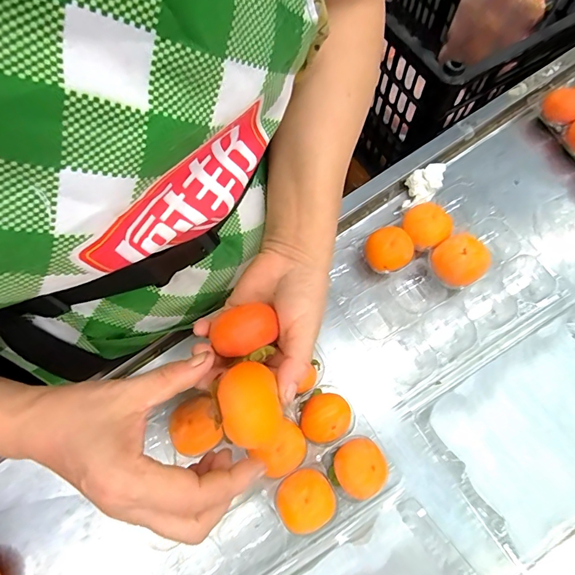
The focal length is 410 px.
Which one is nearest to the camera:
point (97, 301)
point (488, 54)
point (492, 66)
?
point (97, 301)

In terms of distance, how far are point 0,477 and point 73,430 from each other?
0.248 meters

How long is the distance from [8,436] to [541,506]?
43.2 centimetres

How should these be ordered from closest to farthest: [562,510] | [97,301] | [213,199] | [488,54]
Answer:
[213,199], [97,301], [562,510], [488,54]

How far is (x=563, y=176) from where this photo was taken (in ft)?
1.672

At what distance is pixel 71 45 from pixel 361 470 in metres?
0.347

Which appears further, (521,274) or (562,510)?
(521,274)

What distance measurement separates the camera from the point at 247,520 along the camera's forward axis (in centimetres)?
37.1

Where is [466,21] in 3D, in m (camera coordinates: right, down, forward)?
(0.340, -0.505, 0.770)

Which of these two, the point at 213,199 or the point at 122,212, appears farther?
the point at 213,199

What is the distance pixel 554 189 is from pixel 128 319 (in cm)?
51.0

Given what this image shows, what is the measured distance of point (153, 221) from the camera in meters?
0.210

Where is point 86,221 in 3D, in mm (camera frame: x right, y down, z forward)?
(-86, -28, 174)

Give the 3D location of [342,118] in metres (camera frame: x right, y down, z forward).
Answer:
(0.039, -0.121, 0.291)

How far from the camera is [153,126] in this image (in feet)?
0.551

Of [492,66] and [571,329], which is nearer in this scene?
[571,329]

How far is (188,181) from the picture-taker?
0.219 metres

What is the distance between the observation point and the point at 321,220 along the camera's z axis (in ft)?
0.996

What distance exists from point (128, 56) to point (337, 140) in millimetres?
172

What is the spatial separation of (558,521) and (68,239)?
460 millimetres

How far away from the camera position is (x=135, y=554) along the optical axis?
357mm

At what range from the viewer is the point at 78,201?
16.7 centimetres

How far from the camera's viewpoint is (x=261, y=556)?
363 mm
